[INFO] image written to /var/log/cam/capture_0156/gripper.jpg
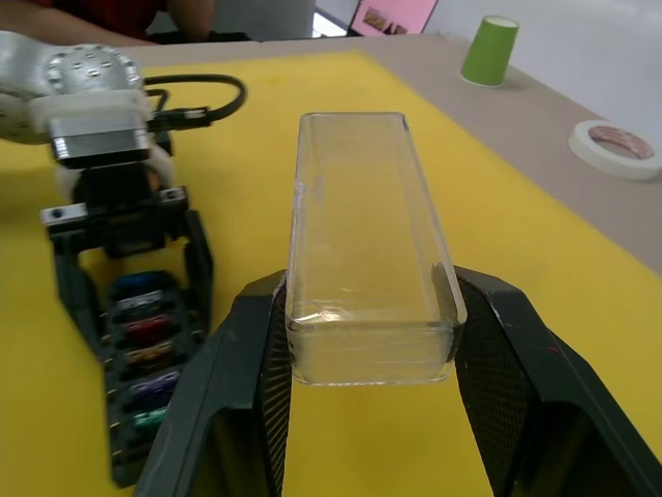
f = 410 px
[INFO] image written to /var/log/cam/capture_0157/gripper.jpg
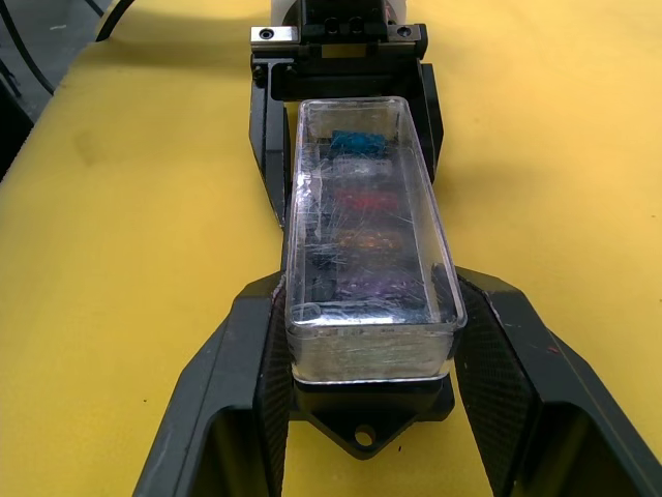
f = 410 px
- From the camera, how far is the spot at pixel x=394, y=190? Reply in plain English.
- The camera is separated from the spot at pixel x=394, y=190 by 11.6 cm.
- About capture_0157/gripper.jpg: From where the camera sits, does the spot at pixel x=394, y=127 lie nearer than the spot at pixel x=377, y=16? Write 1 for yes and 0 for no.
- 1
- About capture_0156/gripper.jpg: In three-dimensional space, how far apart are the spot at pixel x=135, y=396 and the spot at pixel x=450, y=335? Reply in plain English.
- The 3D distance between the spot at pixel x=135, y=396 and the spot at pixel x=450, y=335 comes to 16.1 cm.
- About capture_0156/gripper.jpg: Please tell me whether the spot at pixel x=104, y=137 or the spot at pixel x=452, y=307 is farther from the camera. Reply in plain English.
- Of the spot at pixel x=104, y=137 and the spot at pixel x=452, y=307, the camera is farther from the spot at pixel x=104, y=137.
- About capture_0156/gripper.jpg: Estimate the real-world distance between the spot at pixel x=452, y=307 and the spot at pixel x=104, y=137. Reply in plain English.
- As the crow flies, the spot at pixel x=452, y=307 to the spot at pixel x=104, y=137 is 19.3 cm.
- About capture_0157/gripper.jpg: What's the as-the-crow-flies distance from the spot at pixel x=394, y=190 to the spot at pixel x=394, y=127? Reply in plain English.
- The 3D distance between the spot at pixel x=394, y=190 and the spot at pixel x=394, y=127 comes to 3.2 cm.
